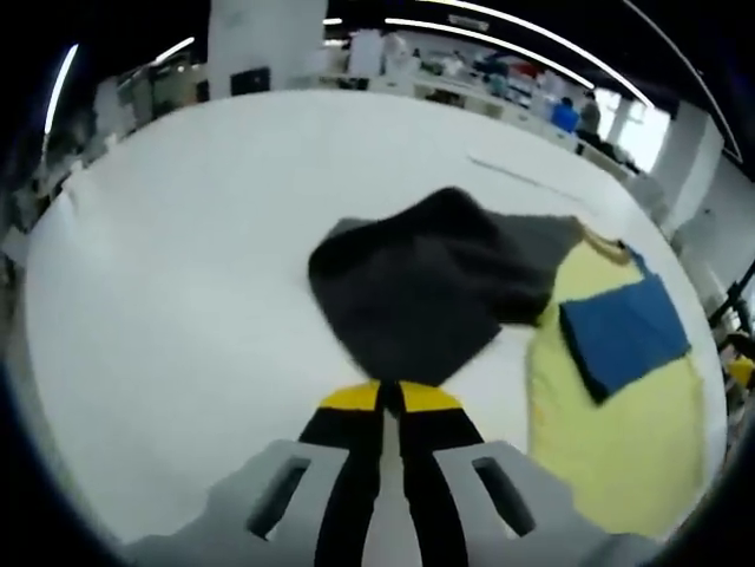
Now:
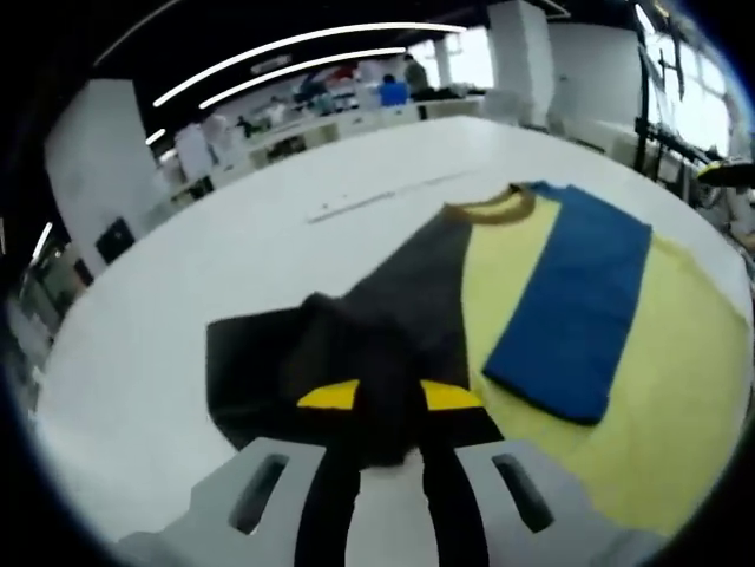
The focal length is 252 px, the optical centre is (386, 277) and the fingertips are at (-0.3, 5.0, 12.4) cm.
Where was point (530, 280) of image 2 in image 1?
[603, 293]
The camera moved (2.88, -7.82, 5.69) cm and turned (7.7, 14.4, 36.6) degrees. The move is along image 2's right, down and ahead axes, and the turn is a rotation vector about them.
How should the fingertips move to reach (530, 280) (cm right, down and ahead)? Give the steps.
In image 1: (603, 293)
Lens distortion: too large to triangulate
Estimated depth ~ 18.0 cm
Right of the camera ~ 11.6 cm
Down from the camera ~ 0.2 cm
Offset = (right, down, depth) - fingertips = (11.6, 0.2, 18.0) - (-0.3, 5.0, 12.4) = (11.9, -4.8, 5.6) cm
Between the fingers? no
